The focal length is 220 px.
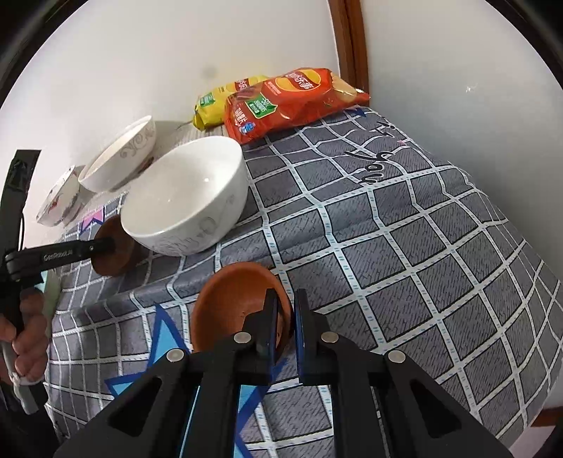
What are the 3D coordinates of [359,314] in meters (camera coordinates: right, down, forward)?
(0.047, 0.047, 0.128)

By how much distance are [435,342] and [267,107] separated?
28.4cm

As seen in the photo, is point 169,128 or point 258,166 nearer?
point 258,166

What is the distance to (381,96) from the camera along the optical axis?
0.379 metres

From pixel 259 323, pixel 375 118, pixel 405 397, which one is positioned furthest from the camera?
pixel 375 118

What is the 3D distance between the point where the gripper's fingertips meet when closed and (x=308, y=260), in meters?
0.038

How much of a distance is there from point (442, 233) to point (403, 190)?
0.050 meters

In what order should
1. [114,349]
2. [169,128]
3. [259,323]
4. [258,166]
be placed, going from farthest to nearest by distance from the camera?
[169,128] > [258,166] > [114,349] > [259,323]

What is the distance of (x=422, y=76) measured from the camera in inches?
9.58

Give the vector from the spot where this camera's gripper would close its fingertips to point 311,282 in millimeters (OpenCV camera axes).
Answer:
(16, -8, 18)

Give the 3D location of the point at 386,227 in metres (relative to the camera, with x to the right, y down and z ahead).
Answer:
(0.079, -0.010, 0.158)

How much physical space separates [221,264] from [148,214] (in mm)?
97

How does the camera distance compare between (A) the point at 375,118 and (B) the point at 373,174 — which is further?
(A) the point at 375,118

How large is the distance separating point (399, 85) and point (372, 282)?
0.420 metres

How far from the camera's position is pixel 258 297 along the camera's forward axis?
0.131 metres

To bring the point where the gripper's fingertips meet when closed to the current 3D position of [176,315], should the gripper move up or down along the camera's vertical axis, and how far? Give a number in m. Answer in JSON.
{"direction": "down", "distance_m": 0.024}

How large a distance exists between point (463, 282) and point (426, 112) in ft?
1.129

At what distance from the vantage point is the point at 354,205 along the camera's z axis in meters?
0.159

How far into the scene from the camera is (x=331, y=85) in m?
0.234

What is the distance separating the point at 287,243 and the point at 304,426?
126mm

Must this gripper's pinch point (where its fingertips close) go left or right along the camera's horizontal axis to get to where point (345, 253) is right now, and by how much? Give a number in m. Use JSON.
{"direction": "right", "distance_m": 0.041}

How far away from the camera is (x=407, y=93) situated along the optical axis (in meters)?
0.305

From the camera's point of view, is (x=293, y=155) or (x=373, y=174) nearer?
(x=373, y=174)

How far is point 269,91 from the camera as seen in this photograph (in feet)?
0.793

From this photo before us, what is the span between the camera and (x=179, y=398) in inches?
1.86

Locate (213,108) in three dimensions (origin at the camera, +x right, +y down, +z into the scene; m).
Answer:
(-0.122, -0.221, 0.302)

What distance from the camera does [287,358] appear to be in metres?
0.121
